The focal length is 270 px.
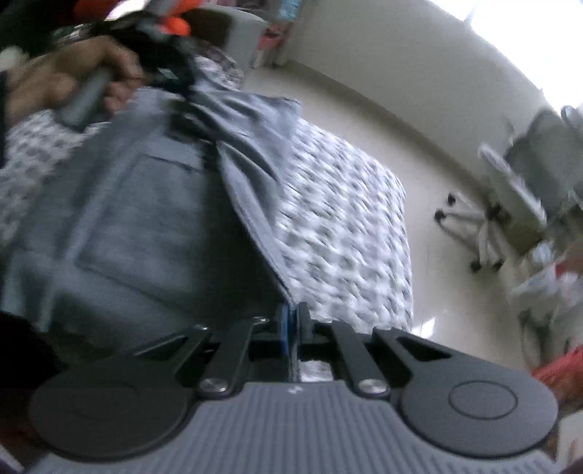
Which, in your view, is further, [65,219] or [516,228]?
[516,228]

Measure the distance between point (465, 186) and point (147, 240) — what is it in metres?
2.255

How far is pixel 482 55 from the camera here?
126.0cm

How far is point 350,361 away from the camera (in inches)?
2.58

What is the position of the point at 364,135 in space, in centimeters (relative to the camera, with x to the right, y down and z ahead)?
(46.3, -68.2, 160.1)

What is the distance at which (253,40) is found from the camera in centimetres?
67.2

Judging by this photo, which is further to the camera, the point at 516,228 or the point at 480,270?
the point at 516,228

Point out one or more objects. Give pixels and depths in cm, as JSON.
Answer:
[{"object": "sweater", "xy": [127, 218], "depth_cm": 22.2}]

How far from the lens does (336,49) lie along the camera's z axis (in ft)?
5.613

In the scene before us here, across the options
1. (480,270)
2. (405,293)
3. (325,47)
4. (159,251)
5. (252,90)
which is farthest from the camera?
(325,47)

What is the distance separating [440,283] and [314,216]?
933 millimetres

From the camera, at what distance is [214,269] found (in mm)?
225

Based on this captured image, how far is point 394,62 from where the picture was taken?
161.5 cm

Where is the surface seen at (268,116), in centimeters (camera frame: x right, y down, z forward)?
(-3.8, -19.7, 39.2)

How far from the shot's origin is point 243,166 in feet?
0.950

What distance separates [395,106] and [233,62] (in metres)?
1.652

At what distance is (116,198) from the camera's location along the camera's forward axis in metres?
0.229

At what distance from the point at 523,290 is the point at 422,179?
3.170 ft
